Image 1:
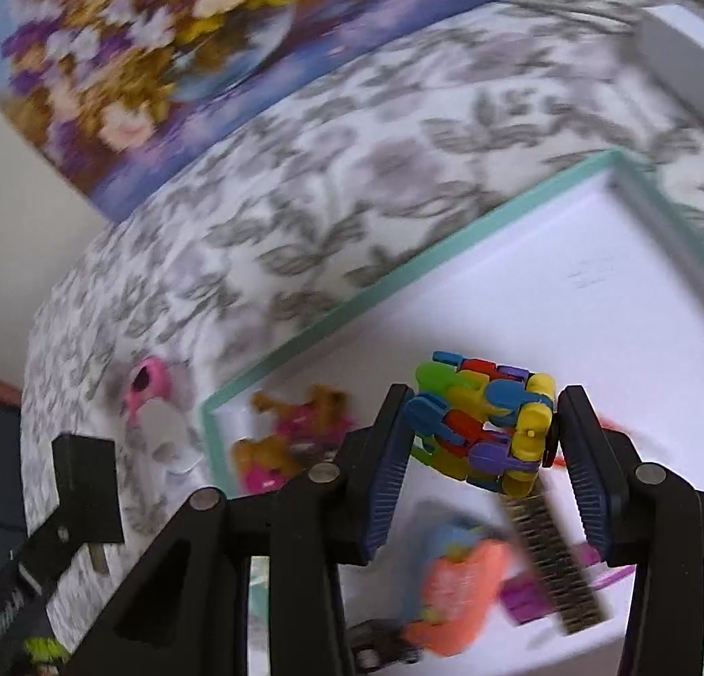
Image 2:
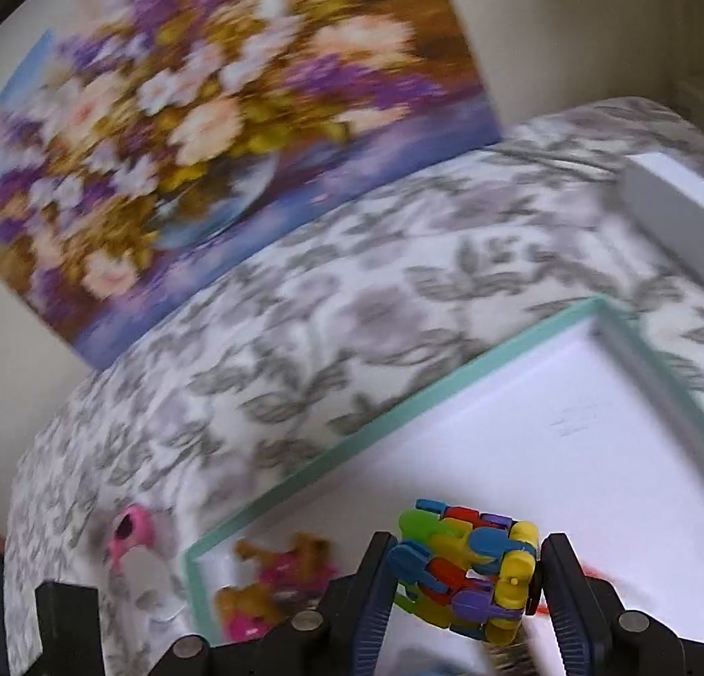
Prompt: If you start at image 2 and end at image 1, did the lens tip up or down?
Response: down

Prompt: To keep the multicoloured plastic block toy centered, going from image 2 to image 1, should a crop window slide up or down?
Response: up

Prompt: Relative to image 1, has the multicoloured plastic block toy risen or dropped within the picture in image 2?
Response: dropped

